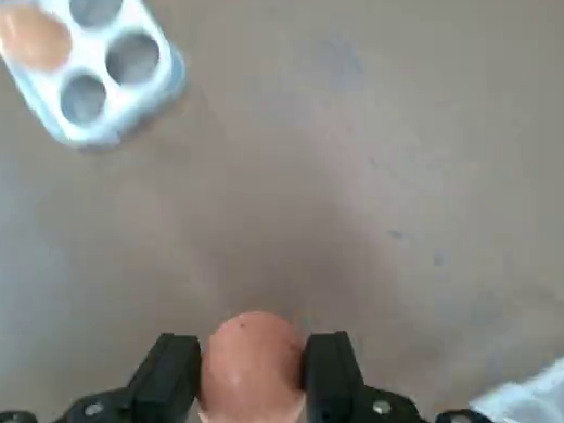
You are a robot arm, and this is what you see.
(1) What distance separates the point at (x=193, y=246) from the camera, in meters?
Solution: roughly 0.316 m
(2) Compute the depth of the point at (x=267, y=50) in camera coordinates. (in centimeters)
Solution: roughly 29.9 cm
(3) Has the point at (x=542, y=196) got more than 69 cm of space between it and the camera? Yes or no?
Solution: no
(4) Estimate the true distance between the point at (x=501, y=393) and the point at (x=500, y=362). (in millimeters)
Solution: roughly 37 mm
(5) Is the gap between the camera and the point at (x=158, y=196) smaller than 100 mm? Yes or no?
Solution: no
